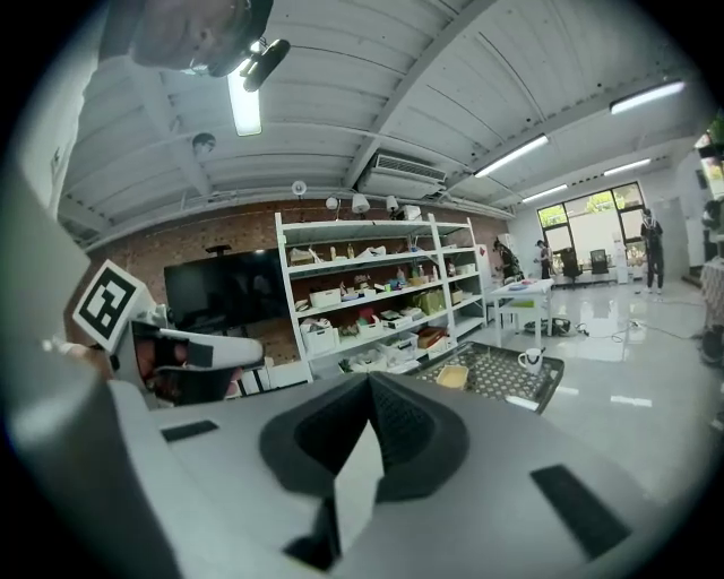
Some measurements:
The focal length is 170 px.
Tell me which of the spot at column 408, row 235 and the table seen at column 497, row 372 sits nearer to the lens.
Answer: The table seen at column 497, row 372
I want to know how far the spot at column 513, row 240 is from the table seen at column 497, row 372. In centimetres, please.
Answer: 592.1 centimetres
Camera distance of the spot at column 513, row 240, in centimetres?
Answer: 447.5 centimetres
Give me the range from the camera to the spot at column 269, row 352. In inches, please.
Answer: 75.6 inches
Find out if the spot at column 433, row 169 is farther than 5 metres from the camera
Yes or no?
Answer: No
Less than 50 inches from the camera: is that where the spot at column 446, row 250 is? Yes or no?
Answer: No
